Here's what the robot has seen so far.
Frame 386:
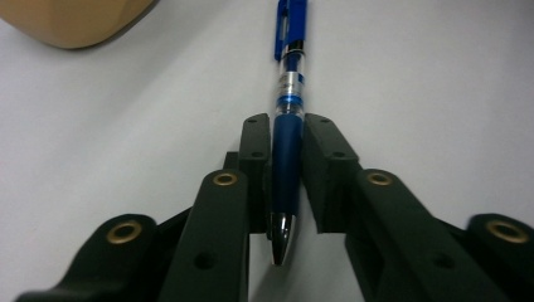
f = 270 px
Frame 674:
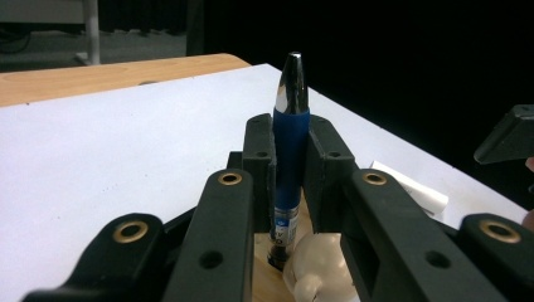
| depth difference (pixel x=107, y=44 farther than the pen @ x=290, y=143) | 1.751 metres |
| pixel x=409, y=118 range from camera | 0.776 metres |
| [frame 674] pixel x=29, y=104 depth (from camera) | 0.248 metres |
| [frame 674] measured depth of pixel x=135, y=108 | 0.296 metres |
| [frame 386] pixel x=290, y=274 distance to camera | 0.091 metres |
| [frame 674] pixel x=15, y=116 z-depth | 0.232 metres |
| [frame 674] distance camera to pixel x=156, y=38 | 2.222 metres |
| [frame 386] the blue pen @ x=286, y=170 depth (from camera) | 0.092 metres |
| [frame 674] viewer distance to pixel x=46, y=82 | 0.311 metres |
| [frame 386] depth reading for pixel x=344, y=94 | 0.123 metres |
